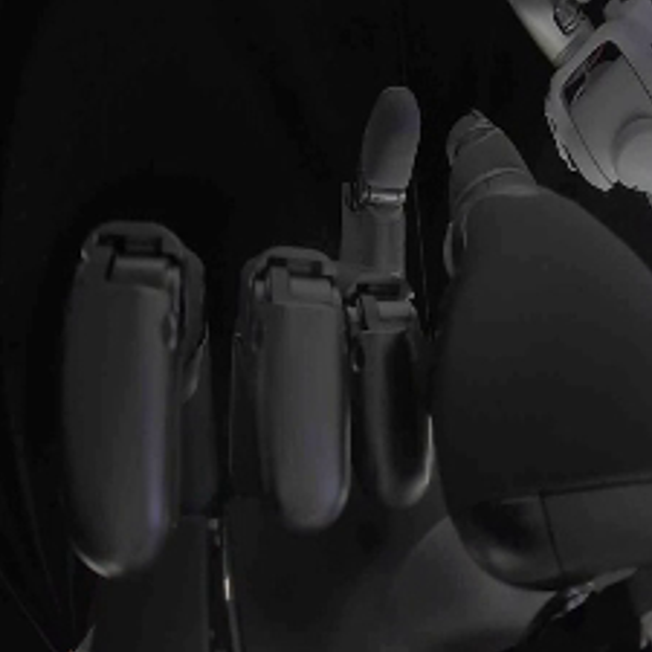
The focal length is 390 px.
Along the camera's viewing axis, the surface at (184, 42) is 32.7 cm out.
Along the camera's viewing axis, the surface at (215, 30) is 34.3 cm out.
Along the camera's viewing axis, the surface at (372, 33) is 49.2 cm out.
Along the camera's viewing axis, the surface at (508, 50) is 73.1 cm out.
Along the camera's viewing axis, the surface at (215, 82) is 36.0 cm out.
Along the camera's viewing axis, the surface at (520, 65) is 73.6 cm out.
